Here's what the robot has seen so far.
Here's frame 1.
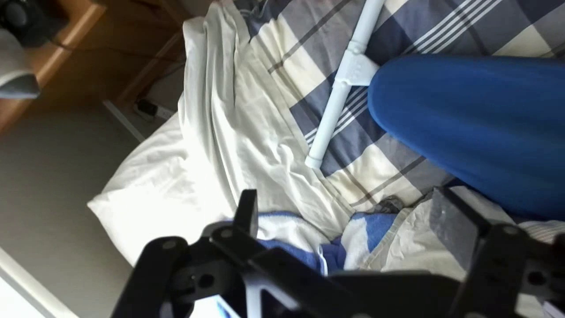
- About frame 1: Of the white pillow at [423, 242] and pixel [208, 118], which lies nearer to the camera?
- The white pillow at [423, 242] is closer to the camera.
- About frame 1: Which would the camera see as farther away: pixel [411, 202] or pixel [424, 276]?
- Pixel [411, 202] is deeper.
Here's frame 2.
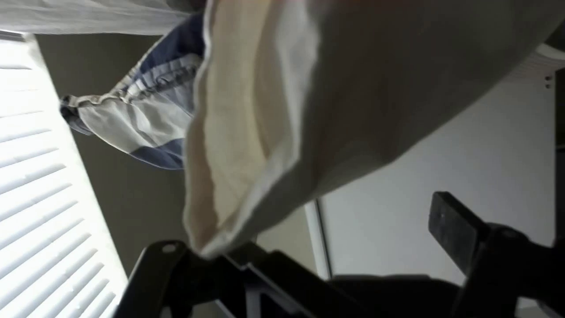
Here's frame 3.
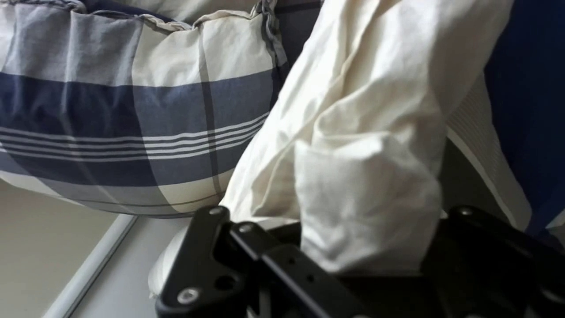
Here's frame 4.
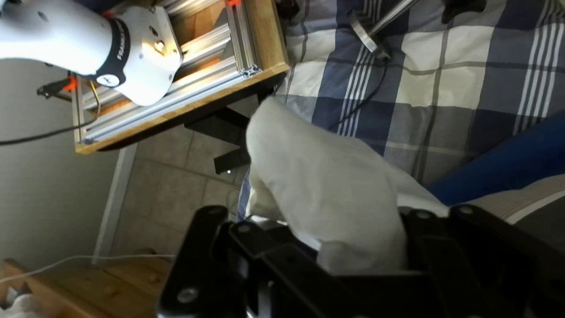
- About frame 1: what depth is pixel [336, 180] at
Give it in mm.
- It's 612 millimeters away.
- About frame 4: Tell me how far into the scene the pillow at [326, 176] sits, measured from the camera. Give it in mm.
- 127 millimeters or so.
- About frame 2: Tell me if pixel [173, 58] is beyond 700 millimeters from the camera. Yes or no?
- no
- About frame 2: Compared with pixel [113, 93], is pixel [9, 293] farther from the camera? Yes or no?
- yes
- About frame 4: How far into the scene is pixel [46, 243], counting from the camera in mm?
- It's about 1490 millimeters away.
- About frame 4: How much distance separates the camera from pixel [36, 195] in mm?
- I'd say 1398 millimeters.
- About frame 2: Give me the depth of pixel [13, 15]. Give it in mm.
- Approximately 257 millimeters.
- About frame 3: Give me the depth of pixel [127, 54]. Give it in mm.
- Approximately 329 millimeters.
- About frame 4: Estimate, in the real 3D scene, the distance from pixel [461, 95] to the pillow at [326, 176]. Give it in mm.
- Roughly 513 millimeters in a straight line.
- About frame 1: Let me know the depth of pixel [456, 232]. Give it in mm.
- The camera is 137 millimeters from pixel [456, 232].
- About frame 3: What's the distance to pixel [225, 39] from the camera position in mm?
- Around 343 millimeters.
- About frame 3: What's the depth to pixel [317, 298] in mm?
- Close to 77 millimeters.
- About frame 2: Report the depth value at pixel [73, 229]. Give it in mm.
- I'd estimate 713 millimeters.
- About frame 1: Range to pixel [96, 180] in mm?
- 1015 millimeters from the camera.
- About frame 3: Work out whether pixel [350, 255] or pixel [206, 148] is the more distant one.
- pixel [206, 148]
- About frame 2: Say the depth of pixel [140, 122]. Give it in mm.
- 383 millimeters from the camera.
